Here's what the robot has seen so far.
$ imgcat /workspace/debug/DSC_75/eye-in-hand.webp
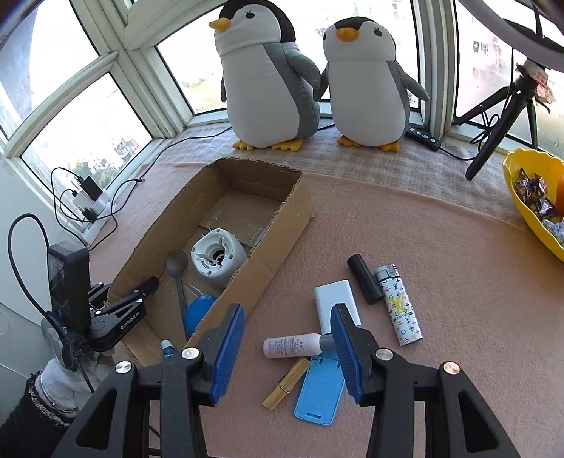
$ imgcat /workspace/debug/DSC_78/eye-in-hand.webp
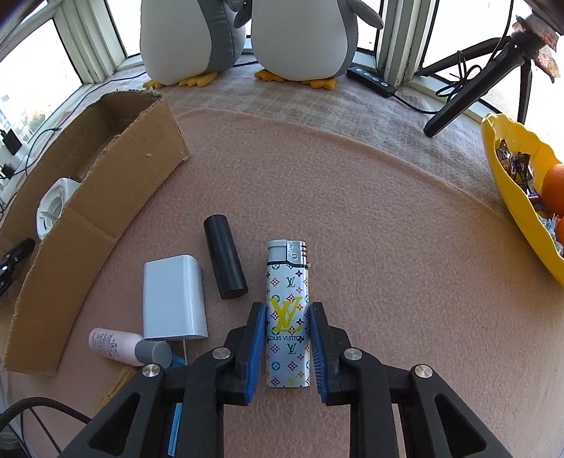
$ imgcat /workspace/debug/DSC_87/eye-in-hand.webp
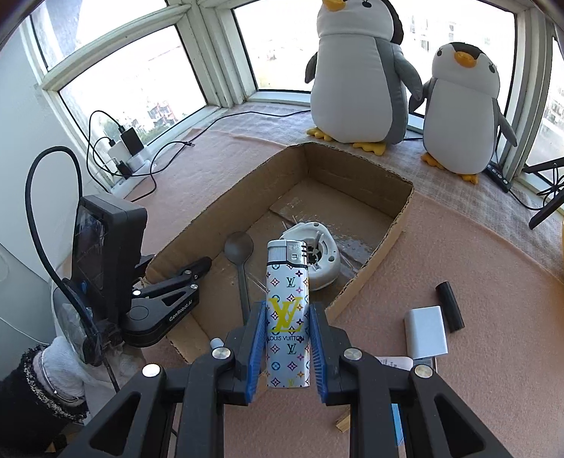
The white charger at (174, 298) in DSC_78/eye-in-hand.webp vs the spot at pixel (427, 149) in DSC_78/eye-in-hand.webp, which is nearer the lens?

white charger at (174, 298) in DSC_78/eye-in-hand.webp

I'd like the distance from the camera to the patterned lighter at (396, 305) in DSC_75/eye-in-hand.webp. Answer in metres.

0.187

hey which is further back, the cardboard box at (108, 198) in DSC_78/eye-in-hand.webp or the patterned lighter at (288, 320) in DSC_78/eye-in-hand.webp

cardboard box

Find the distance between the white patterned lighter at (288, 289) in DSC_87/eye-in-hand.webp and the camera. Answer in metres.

0.112

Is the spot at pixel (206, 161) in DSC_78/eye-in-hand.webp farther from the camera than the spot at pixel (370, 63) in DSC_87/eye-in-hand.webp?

No.

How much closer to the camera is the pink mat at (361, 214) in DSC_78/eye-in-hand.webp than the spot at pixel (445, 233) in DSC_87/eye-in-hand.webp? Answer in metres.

0.079

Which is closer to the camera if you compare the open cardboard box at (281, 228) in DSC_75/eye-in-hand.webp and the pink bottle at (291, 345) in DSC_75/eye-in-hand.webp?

pink bottle

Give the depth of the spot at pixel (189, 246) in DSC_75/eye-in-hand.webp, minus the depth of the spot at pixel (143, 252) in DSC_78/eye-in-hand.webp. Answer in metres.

0.171

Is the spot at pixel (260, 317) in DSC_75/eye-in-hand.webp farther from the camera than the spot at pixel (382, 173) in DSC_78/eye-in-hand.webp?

Yes.

